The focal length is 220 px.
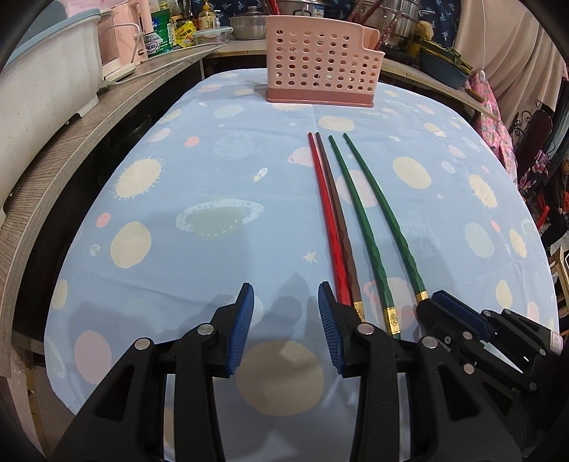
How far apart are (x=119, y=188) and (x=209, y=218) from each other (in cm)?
13.6

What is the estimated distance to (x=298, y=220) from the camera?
17.8 centimetres

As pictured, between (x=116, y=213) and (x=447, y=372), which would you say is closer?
(x=447, y=372)

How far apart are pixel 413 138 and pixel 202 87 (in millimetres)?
404

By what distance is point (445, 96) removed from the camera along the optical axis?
0.550 m

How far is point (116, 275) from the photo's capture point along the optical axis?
0.142 m

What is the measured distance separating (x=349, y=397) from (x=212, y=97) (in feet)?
1.424

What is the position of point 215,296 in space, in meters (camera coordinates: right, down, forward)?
(-0.048, 0.046, 0.142)

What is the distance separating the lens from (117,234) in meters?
0.165

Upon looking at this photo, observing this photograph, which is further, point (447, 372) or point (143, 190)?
point (143, 190)

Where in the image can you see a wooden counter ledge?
[71, 149]

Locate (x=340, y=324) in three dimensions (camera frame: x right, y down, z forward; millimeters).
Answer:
(23, 39, 83)

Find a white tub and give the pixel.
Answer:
(46, 89)

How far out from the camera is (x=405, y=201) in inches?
7.66

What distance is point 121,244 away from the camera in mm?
159

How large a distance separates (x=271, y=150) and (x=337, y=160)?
2.82 inches

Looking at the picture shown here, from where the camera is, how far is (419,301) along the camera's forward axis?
0.132 m

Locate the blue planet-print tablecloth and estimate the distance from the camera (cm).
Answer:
[199, 269], 15.1 cm

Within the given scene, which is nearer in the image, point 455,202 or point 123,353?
point 123,353

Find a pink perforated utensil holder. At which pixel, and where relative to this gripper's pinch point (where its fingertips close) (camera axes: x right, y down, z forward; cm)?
(322, 64), offset (5.4, -28.1, 12.1)

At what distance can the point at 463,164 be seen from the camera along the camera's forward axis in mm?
246
